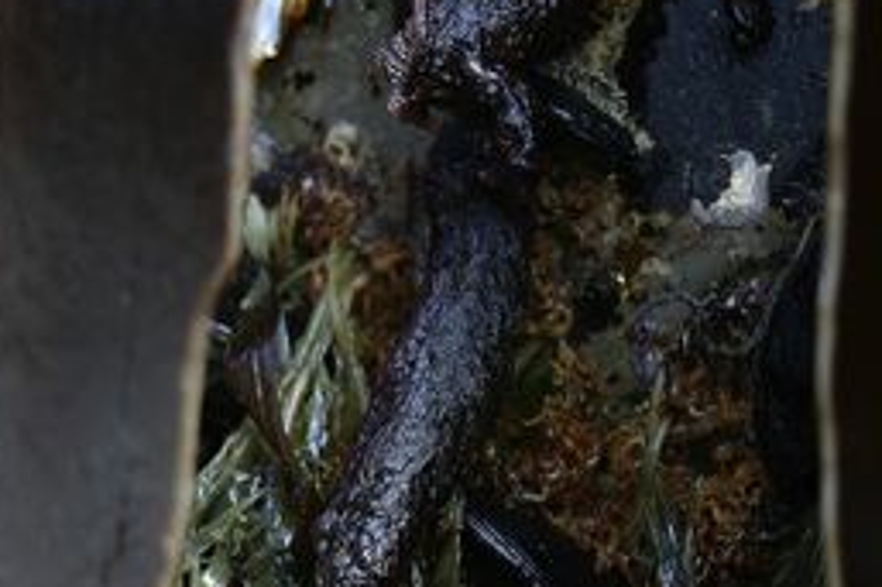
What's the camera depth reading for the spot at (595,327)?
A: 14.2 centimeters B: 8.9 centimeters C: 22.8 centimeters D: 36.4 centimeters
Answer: D: 36.4 centimeters
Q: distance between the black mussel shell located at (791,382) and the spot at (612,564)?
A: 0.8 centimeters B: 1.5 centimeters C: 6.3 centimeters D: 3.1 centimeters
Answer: D: 3.1 centimeters
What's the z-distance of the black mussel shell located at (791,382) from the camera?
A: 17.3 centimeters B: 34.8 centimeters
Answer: B: 34.8 centimeters
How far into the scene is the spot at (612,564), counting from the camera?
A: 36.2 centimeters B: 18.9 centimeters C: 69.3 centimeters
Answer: A: 36.2 centimeters
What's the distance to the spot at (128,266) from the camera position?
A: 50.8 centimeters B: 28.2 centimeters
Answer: B: 28.2 centimeters
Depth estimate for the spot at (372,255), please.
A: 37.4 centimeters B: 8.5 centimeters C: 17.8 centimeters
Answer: A: 37.4 centimeters
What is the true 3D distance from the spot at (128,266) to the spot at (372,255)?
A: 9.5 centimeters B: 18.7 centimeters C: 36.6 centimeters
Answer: A: 9.5 centimeters
